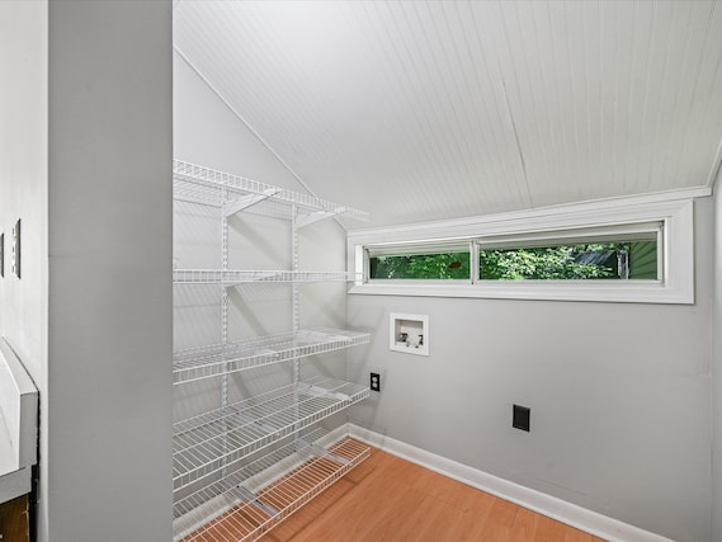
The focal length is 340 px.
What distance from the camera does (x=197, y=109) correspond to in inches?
65.1

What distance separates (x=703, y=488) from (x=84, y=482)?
2.14 m

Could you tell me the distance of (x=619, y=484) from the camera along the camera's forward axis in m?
1.60

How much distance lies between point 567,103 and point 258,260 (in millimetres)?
1604

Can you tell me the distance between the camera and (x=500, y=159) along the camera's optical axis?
1.58 m

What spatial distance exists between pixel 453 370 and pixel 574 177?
121cm

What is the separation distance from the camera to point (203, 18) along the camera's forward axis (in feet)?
4.55

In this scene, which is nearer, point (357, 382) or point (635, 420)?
point (635, 420)

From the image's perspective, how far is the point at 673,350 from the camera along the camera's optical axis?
1.51 m

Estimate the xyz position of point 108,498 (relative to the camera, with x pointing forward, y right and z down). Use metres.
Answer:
(0.47, -0.36, 0.32)

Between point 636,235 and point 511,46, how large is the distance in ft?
3.78

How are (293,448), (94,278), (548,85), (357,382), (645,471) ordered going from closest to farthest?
(94,278) → (548,85) → (645,471) → (293,448) → (357,382)

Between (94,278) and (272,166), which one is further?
(272,166)

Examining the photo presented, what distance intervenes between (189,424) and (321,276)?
975 mm

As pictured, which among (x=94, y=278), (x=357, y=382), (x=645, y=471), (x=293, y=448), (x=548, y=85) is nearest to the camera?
(x=94, y=278)

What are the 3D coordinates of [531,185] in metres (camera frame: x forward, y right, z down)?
(1.68, 0.82, -0.41)

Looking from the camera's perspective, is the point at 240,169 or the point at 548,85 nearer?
the point at 548,85

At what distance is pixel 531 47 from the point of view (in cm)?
112

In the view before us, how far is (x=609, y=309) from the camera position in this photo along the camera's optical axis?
1645mm

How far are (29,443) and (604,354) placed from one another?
78.5 inches

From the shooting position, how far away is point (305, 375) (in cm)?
223

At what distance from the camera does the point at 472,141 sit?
5.03 ft

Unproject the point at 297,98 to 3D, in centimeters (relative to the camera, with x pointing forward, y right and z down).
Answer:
(161, -30, -81)
